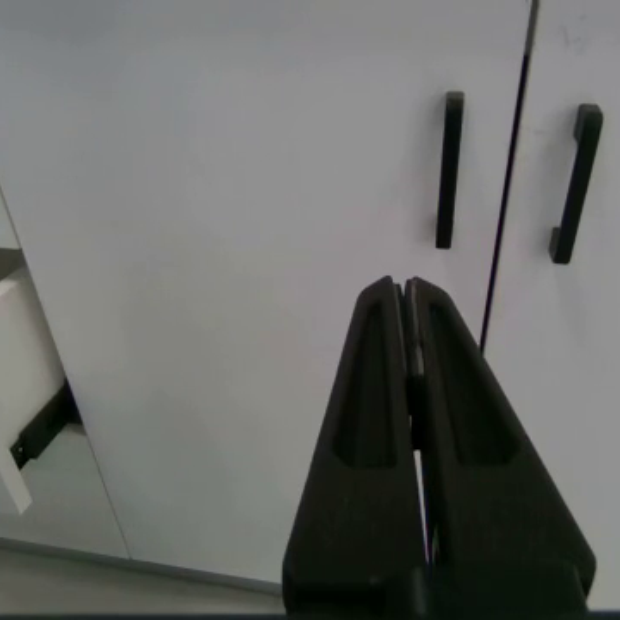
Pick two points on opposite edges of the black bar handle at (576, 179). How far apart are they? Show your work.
Real size ≈ 11.3 cm
Edge pixels: (560, 261), (592, 104)
Size in the image = √((592 − 560)² + (261 − 104)²) = 160 px
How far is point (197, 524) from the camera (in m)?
0.676
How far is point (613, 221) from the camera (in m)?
0.418
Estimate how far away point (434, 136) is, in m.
0.397
